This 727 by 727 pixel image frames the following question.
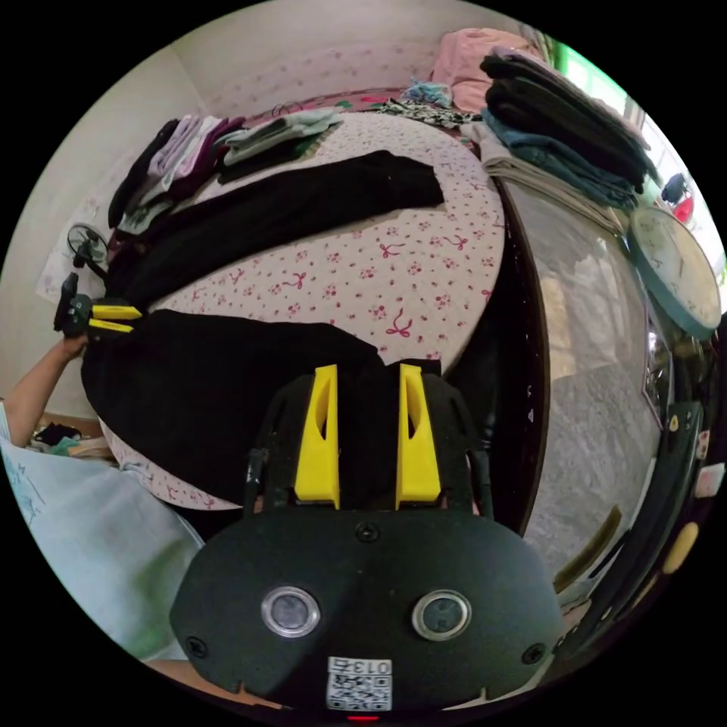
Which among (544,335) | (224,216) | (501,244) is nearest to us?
(544,335)

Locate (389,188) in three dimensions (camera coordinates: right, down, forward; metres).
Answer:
(0.035, -0.259, 0.239)

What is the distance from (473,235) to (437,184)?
100 mm

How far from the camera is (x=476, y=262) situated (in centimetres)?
22.2

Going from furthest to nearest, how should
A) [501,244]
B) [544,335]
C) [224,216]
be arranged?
[224,216]
[501,244]
[544,335]

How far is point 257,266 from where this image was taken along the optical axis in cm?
26.5

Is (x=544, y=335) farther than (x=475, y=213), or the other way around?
(x=475, y=213)

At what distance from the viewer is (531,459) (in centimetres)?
16.5

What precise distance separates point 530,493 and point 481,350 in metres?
0.161

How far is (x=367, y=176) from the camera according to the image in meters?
0.233

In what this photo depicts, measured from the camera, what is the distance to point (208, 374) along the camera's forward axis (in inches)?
8.72

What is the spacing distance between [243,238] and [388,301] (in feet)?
0.856

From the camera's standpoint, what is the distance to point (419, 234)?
0.792ft

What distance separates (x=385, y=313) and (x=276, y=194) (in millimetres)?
283

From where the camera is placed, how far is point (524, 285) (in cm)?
21.5

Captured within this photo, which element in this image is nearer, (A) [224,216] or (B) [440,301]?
(B) [440,301]

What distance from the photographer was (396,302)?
223 millimetres

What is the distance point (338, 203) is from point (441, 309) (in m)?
0.215

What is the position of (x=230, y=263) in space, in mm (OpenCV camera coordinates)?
(-217, -168, 277)

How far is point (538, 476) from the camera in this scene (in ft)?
0.485

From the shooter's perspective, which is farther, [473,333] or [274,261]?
[274,261]

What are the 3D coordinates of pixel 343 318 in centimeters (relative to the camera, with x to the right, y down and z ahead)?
(-2.4, -5.5, 22.7)

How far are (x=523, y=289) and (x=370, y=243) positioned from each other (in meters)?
0.208
